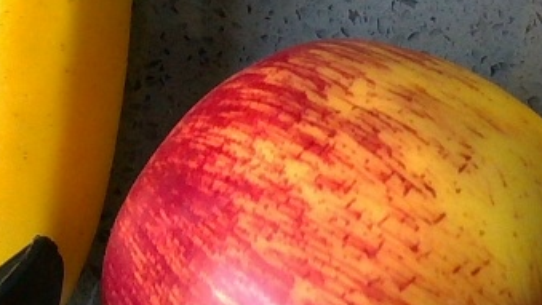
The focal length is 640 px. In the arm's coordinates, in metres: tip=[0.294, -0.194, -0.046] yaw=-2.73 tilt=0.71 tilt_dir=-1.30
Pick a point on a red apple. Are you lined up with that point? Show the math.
Red apple: at (354, 264)
Going straight down, the gripper lands at: (312, 260)
Error right in the image ≈ -0.002 m
Error up in the image ≈ 0.000 m
Image right, in the arm's axes = (cos(yaw), sin(yaw)) = (cos(-2.73), sin(-2.73)) = (-0.916, -0.400)
Image up, in the arm's axes = (-sin(yaw), cos(yaw)) = (0.400, -0.916)
Move = error right × image right + error up × image up = -0.002 × (-0.916, -0.400) + 0.000 × (0.400, -0.916) = (0.002, 0.001) m
Goal = tip + move = (0.294, -0.194) + (0.002, 0.001) = (0.296, -0.193) m
Distance to move = √(0.002² + 0.001²) = 0.002 m
Lined up (within 0.02 m)? 0.002 < 0.02, so yes
